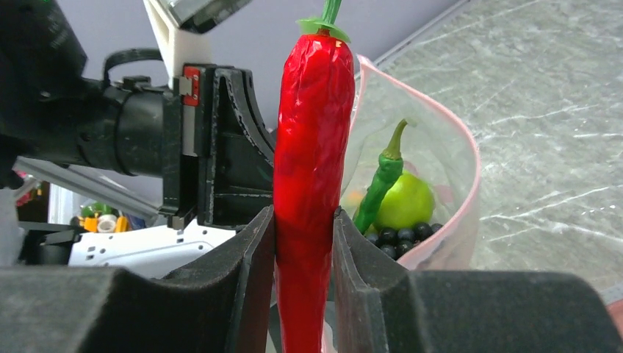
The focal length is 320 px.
Between pixel 25,23 and pixel 87,209, what's closest to the camera? Pixel 25,23
For this image, determine the depth of pixel 303,293. Use metres. A rough figure will do. Approx. 0.14 m
In three-dimensional space, how far apart are pixel 269,108 and pixel 25,23? Use metres. A rough figure will do. Approx. 0.51 m
What is the direct line distance between pixel 16,53 and pixel 87,209? Use metres. A rough figure will do. Approx. 0.71 m
Measure pixel 418,30 to pixel 303,293, straight line. Use metres. A rough figure will do. Approx. 0.64 m
